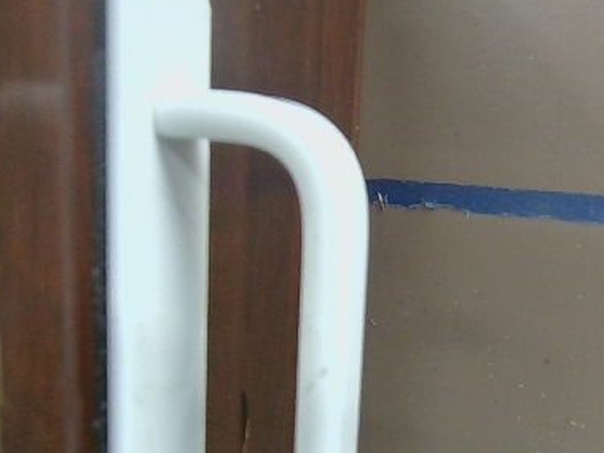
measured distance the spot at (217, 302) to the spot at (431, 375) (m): 0.14
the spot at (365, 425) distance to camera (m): 0.28
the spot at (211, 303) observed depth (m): 0.15
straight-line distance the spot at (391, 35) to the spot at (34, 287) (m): 0.19
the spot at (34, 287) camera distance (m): 0.11
